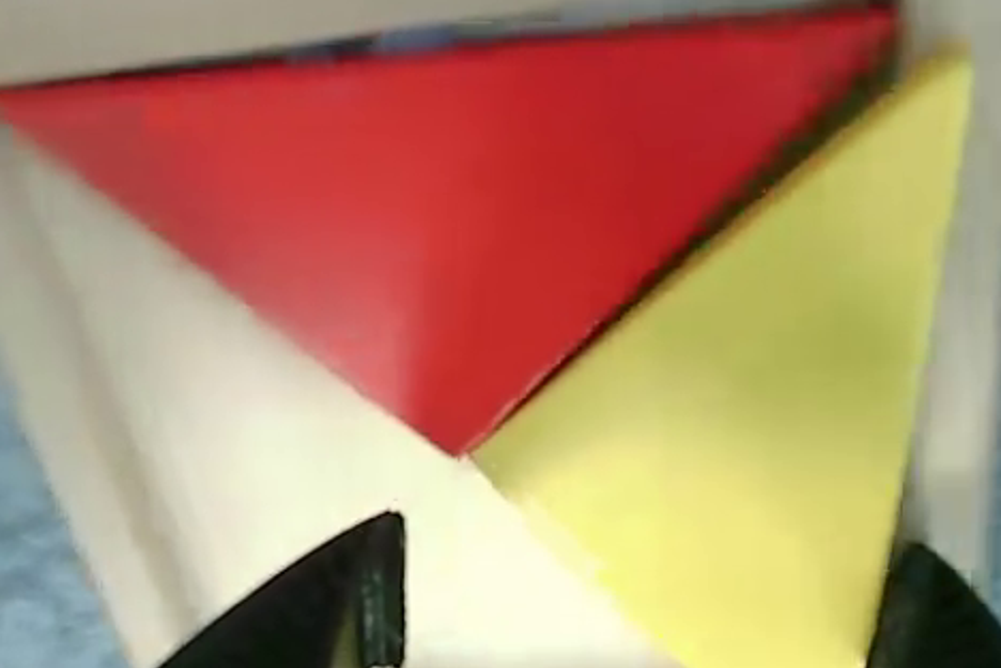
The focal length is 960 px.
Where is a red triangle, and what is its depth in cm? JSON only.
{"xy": [437, 215], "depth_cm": 10.5}
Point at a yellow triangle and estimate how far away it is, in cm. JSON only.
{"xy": [711, 459], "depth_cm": 11.1}
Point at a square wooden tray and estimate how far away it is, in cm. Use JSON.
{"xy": [204, 450], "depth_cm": 13.7}
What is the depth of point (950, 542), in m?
0.12
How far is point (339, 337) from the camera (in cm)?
11.5
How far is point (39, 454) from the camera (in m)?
0.13
